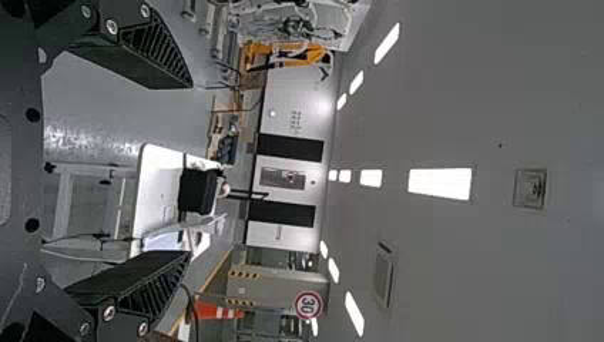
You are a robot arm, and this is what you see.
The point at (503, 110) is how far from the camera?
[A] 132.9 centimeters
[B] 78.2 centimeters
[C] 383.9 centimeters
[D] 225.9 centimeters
[D]
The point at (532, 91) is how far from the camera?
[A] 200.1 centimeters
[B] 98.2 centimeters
[A]
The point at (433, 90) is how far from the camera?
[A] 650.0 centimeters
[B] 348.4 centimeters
[B]
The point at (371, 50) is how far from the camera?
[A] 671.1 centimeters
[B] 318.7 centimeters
[A]
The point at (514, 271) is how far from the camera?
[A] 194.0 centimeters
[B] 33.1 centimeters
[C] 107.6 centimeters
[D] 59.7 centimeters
[A]
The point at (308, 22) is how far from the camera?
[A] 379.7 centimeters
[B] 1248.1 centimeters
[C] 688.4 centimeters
[A]
